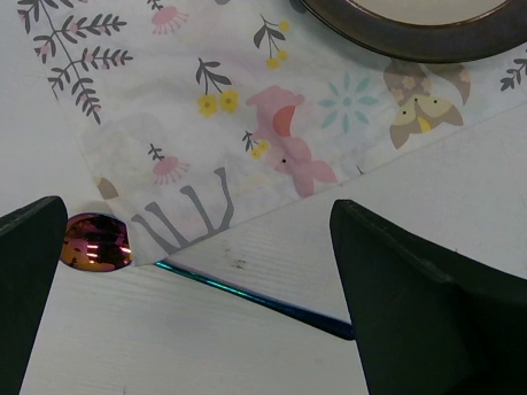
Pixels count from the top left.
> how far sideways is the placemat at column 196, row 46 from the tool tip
7 mm to the left.
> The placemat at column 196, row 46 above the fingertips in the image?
Yes.
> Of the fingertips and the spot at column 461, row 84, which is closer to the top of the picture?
The spot at column 461, row 84.
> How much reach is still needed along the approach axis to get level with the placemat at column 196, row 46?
159 mm.
